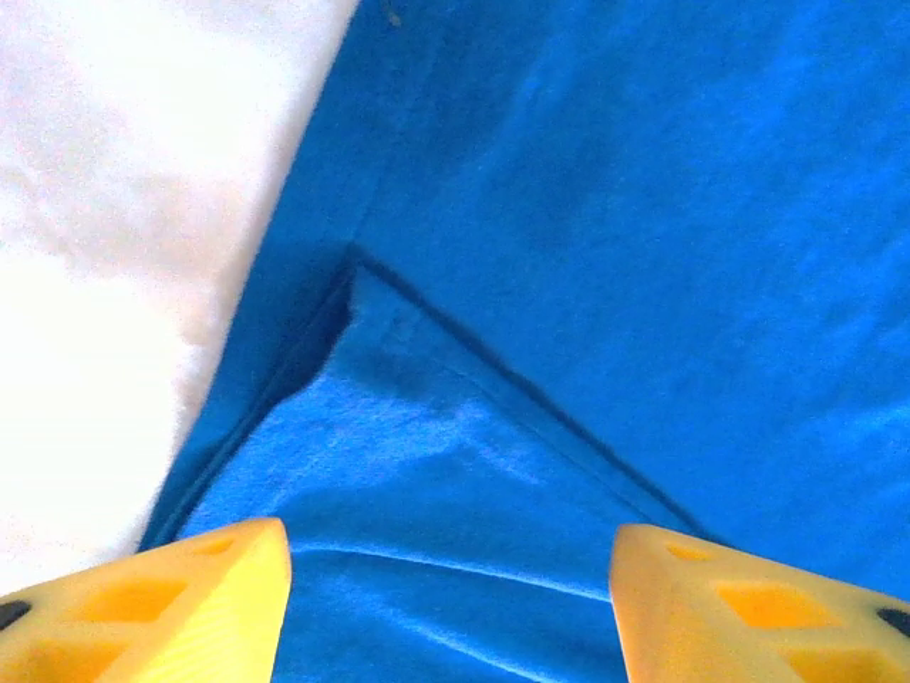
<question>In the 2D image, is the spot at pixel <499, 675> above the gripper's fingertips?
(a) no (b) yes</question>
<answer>(a)</answer>
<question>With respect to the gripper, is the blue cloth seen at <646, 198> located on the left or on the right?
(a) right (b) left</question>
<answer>(a)</answer>
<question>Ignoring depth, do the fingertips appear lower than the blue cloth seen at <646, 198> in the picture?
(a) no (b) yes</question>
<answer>(b)</answer>
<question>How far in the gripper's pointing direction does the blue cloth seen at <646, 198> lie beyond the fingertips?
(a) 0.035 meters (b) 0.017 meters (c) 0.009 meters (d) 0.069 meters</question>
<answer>(d)</answer>
